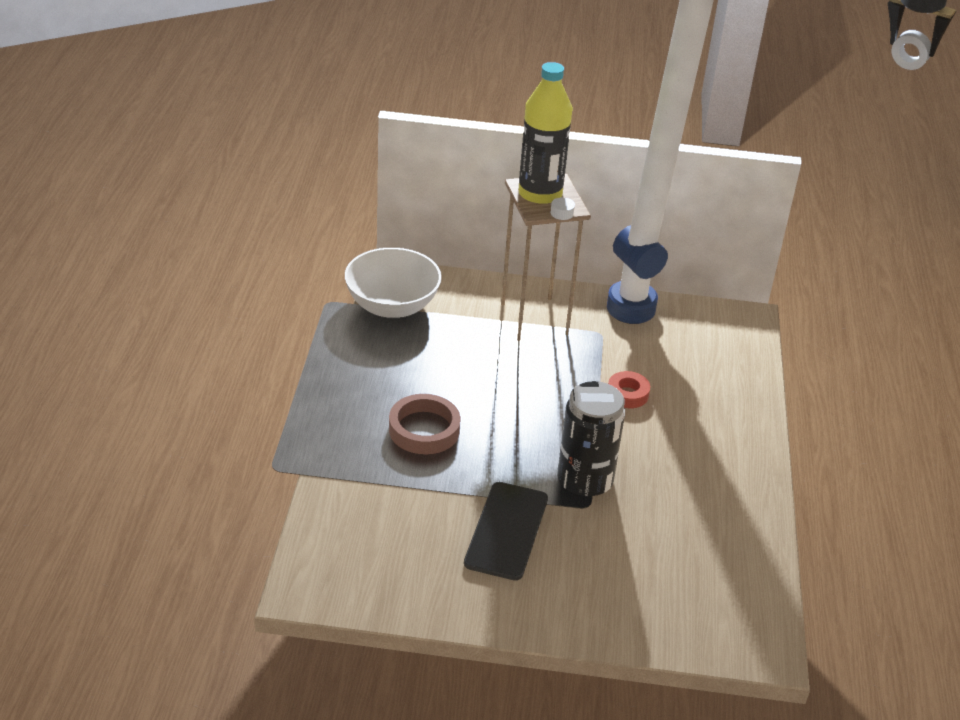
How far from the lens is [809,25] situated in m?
4.787

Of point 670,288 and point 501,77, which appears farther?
point 501,77

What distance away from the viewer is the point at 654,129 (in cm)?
197.9

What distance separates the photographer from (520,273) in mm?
2425

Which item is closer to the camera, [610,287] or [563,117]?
[563,117]

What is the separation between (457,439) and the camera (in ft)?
6.335

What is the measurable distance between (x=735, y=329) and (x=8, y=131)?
8.404 ft

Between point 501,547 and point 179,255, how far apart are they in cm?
200.1

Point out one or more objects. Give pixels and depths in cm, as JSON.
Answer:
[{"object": "cap", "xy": [562, 208], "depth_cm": 196.1}]

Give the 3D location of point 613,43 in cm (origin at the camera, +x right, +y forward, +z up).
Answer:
(44.1, 459.5, 104.6)

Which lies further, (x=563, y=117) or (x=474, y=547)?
(x=563, y=117)

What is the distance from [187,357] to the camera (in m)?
3.228

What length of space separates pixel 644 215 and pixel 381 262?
1.393 ft

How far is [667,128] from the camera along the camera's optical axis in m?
1.964

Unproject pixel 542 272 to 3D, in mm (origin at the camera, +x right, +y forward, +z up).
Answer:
(109, 2418, 152)

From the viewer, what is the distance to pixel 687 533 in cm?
182.1

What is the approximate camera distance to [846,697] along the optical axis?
258.4 cm

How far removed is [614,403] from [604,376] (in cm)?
27.3
